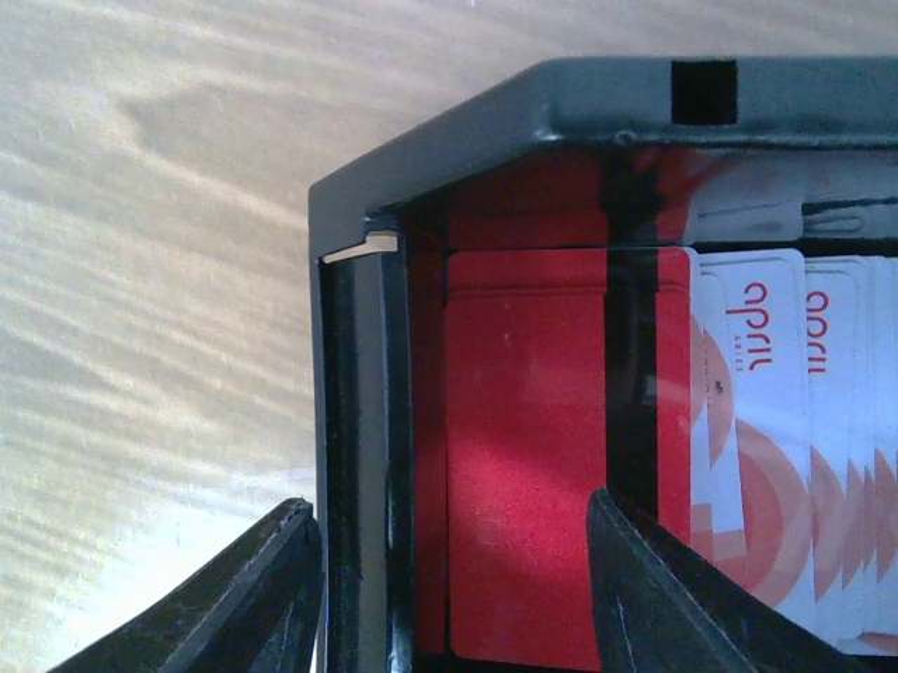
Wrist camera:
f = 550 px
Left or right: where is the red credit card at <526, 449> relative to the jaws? right
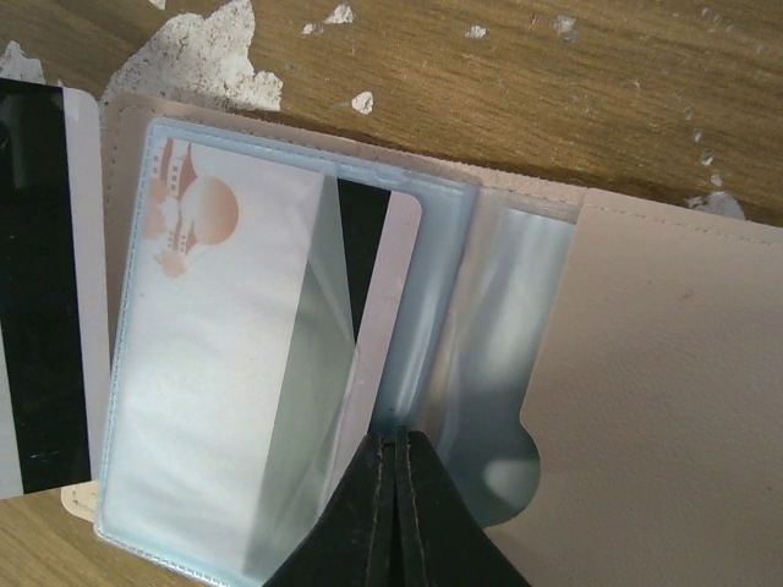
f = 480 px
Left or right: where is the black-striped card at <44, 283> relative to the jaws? left
